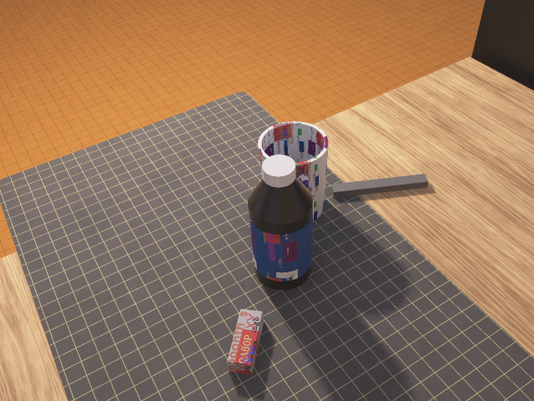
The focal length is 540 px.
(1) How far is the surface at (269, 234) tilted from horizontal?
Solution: 90°.
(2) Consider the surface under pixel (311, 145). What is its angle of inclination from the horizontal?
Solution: 89°.
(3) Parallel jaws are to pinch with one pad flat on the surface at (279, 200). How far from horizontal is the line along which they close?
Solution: 32°.
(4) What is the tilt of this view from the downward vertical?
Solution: 46°.
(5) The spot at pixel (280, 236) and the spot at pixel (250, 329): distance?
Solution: 9.2 cm.
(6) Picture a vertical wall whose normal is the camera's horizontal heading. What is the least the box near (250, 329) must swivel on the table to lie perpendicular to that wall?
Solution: 13°.
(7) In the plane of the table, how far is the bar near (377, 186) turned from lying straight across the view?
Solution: 6°.
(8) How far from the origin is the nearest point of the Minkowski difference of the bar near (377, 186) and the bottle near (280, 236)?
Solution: 9.1 cm.
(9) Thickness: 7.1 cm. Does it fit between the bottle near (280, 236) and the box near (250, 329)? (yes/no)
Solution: No.
